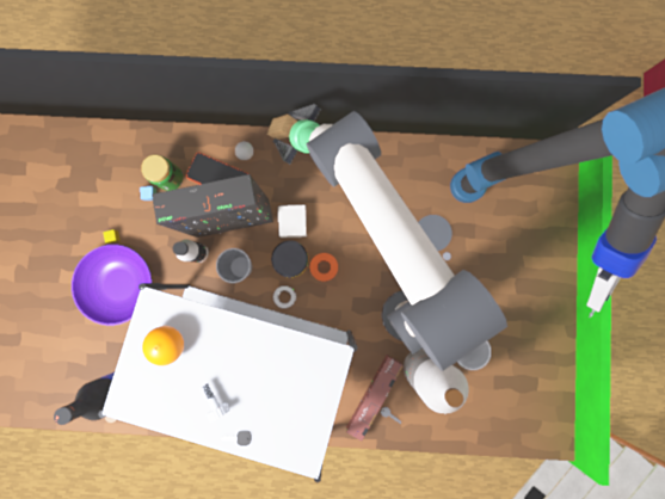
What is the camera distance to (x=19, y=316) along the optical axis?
1.168m

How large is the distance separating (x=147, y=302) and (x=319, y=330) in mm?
408

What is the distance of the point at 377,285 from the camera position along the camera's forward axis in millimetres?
1170

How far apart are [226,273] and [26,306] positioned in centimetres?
49.0

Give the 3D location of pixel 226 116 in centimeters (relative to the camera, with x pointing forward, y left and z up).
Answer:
(129.3, 27.6, 34.7)

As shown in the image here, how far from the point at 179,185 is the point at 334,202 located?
14.57 inches

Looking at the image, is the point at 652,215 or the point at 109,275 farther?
the point at 109,275

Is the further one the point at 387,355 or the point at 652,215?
the point at 387,355

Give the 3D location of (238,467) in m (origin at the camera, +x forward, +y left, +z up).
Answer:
(2.059, 0.388, -0.897)

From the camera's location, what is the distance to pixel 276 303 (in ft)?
3.769

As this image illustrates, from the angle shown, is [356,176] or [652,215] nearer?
[652,215]

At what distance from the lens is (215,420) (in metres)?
0.876

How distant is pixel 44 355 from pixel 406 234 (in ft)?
3.112

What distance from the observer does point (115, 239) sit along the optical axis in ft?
3.786

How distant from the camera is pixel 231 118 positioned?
1.311 meters

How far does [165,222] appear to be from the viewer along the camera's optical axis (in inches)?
35.98

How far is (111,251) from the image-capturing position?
3.777 feet

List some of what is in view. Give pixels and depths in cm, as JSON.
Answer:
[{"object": "can", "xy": [289, 258], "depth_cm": 114.0}, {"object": "coaster", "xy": [436, 230], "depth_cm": 117.4}, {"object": "bottle", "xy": [436, 382], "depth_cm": 89.4}, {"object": "bolt", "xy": [214, 404], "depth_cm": 85.2}]
